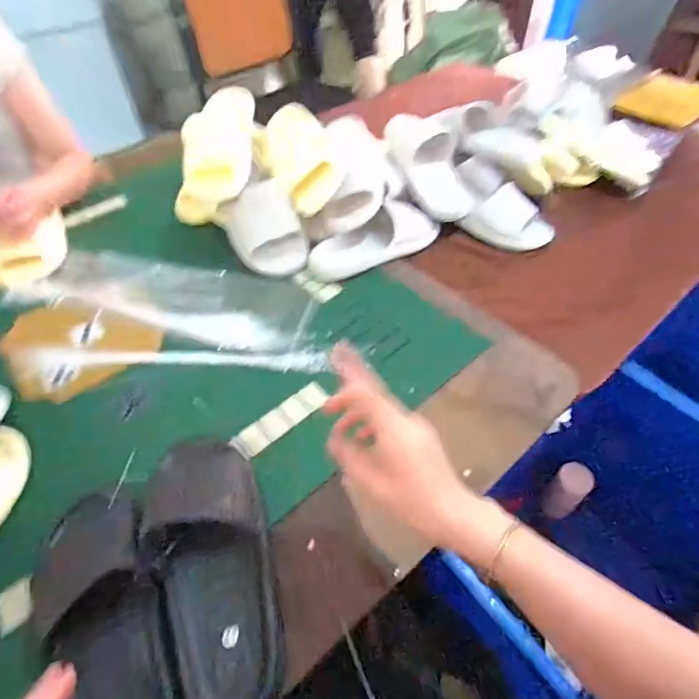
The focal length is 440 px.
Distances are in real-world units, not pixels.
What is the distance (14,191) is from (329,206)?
0.570 metres

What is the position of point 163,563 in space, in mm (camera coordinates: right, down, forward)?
(-173, 199, 406)

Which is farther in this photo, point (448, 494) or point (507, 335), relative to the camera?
point (507, 335)

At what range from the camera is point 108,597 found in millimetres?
387

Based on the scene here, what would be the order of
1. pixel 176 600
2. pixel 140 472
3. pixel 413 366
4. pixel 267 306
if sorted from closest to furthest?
pixel 176 600, pixel 140 472, pixel 413 366, pixel 267 306

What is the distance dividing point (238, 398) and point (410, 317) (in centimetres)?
28.5

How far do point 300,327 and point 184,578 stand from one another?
362mm

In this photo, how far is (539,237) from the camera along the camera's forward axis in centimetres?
79.5

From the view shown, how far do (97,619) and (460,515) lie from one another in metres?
0.324

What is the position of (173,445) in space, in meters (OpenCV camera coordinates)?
(-0.208, 0.113, 0.515)

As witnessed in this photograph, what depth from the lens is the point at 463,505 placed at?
33.0cm

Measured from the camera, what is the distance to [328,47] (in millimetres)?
1921

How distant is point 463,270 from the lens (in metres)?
0.784

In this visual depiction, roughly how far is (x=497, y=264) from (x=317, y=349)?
0.381 metres

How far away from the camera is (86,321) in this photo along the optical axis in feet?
2.278

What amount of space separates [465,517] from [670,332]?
1.157m

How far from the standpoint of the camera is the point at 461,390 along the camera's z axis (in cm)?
57.2

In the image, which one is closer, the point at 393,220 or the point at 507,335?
the point at 507,335

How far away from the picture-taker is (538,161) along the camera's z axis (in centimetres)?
85.9

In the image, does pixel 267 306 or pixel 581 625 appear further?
pixel 267 306

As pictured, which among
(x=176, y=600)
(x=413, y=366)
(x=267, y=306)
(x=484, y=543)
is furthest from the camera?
(x=267, y=306)

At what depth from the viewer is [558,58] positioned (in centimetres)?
177.2

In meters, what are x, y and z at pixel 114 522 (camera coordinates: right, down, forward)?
(-0.248, 0.183, 0.461)
